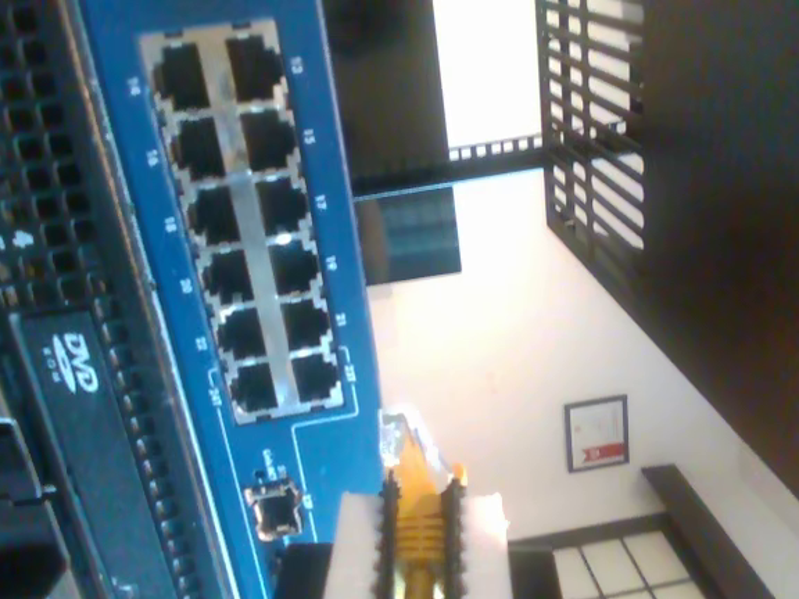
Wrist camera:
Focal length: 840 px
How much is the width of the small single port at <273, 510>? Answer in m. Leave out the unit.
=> 0.013
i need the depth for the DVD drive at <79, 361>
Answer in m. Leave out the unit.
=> 0.174
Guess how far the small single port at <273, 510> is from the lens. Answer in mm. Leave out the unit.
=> 210
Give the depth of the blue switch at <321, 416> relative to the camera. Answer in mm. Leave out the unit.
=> 202
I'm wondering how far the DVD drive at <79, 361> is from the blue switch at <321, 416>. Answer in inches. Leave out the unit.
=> 2.2
